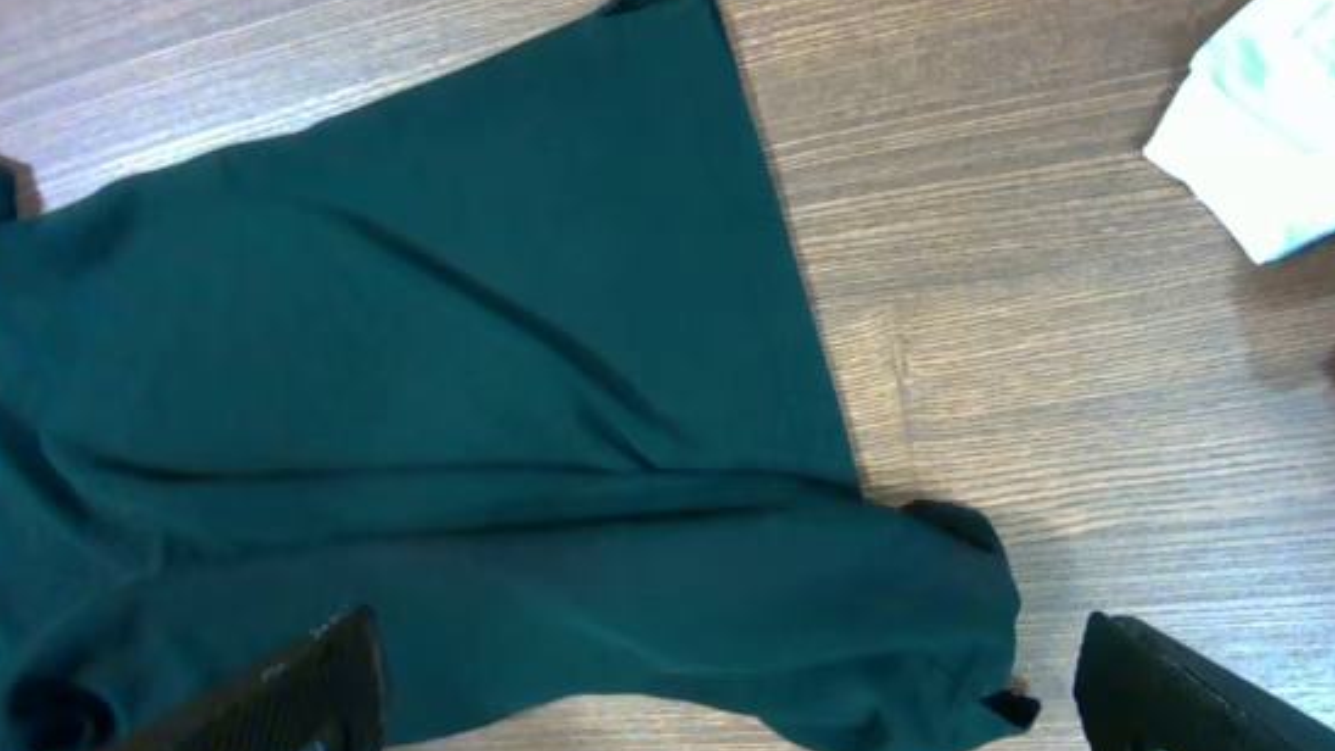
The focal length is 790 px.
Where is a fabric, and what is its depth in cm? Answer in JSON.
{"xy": [403, 371], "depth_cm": 35.1}
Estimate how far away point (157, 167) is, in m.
0.372
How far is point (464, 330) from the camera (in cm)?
34.5
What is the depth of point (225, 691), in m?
0.069
